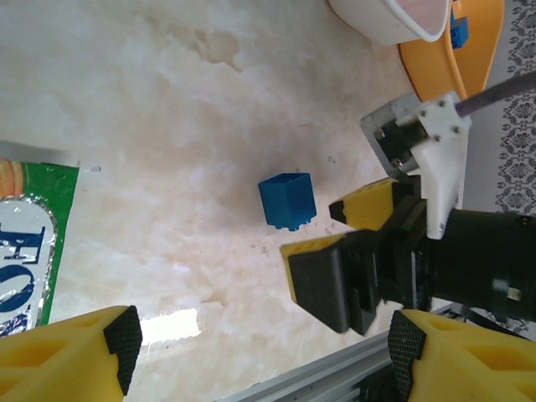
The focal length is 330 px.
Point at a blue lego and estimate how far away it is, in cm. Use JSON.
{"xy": [287, 197], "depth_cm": 26.1}
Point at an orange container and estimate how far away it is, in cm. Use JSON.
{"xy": [438, 69], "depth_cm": 40.9}
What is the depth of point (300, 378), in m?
0.34
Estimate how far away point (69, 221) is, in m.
0.19
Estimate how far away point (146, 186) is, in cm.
21.6
